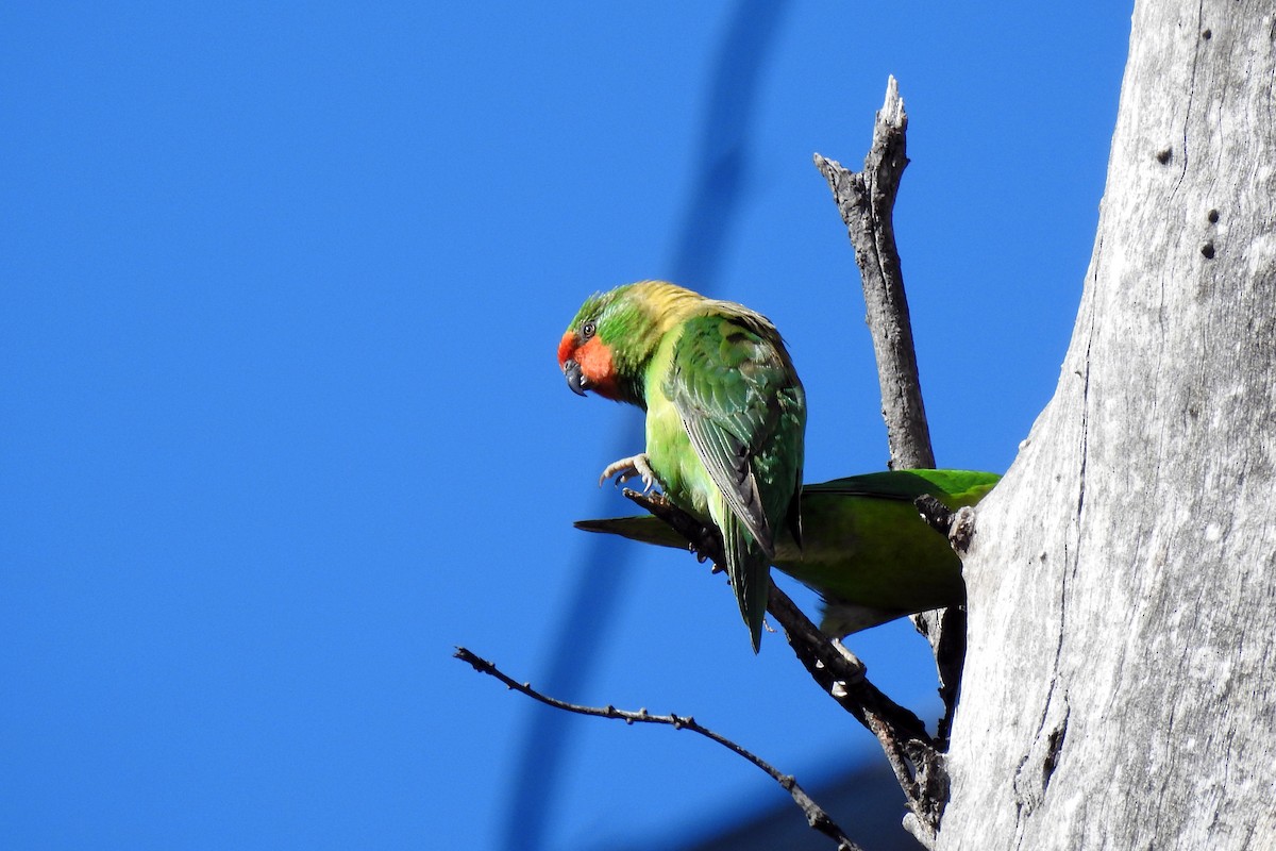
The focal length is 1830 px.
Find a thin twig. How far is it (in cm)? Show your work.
Pixel: (837, 679)
Edge pixels: (633, 490), (944, 799)
Size in the image = √((944 − 633)² + (799 − 490)²) = 438 px
Physical size ≈ 17.5 cm
Depth = focal length × physical size ÷ size in the image = 1830 × 17.5 ÷ 438 = 73.1 cm
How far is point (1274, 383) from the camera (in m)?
0.61
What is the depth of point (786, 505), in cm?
83.8
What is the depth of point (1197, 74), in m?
0.62
